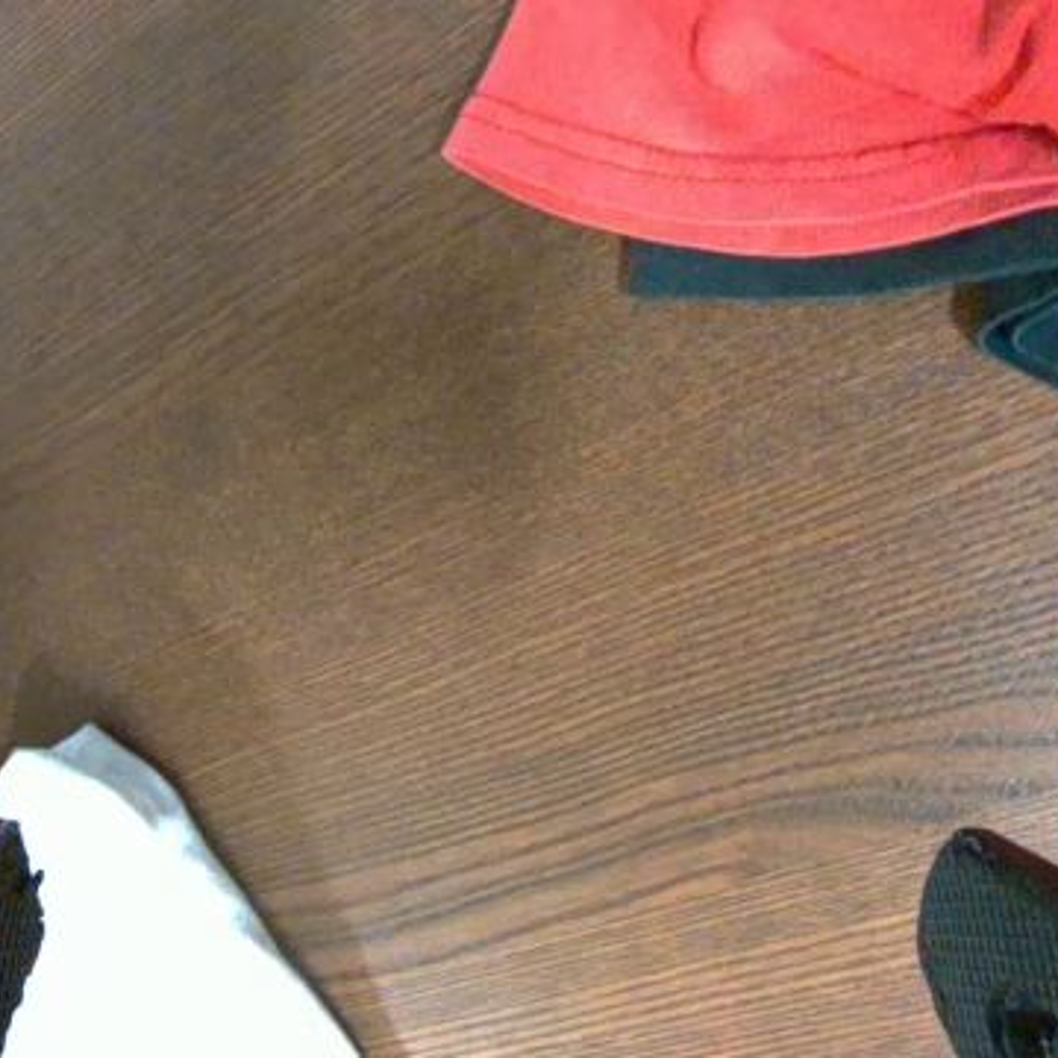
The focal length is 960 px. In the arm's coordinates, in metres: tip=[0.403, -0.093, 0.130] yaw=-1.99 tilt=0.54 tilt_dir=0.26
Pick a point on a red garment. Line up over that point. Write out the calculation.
Red garment: at (753, 127)
Going straight down, the gripper lands at: (689, 668)
Gap right in the image ≈ 0.015 m
Gap up in the image ≈ 0.121 m
Image right, in the arm's axes = (cos(yaw), sin(yaw)) = (cos(-1.99), sin(-1.99)) = (-0.407, -0.913)
Image up, in the arm's axes = (-sin(yaw), cos(yaw)) = (0.913, -0.407)
Move = gap right × image right + gap up × image up = 0.015 × (-0.407, -0.913) + 0.121 × (0.913, -0.407) = (0.104, -0.063) m
New position = tip + move = (0.403, -0.093) + (0.104, -0.063) = (0.507, -0.156) m
Length of the move = √(0.104² + (-0.063)²) = 0.122 m
Lined up before moving (within 0.02 m)? 0.122 ≥ 0.02, so no
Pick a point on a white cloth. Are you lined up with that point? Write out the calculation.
White cloth: at (166, 980)
Going straight down, the gripper lands at: (689, 668)
Gap right in the image ≈ -0.154 m
Gap up in the image ≈ -0.104 m
Image right, in the arm's axes = (cos(yaw), sin(yaw)) = (cos(-1.99), sin(-1.99)) = (-0.407, -0.913)
Image up, in the arm's axes = (-sin(yaw), cos(yaw)) = (0.913, -0.407)
Move = gap right × image right + gap up × image up = -0.154 × (-0.407, -0.913) + (-0.104) × (0.913, -0.407) = (-0.032, 0.183) m
New position = tip + move = (0.403, -0.093) + (-0.032, 0.183) = (0.371, 0.090) m
Length of the move = √((-0.032)² + 0.183²) = 0.186 m
Lined up (within 0.02 m)? 0.186 ≥ 0.02, so no
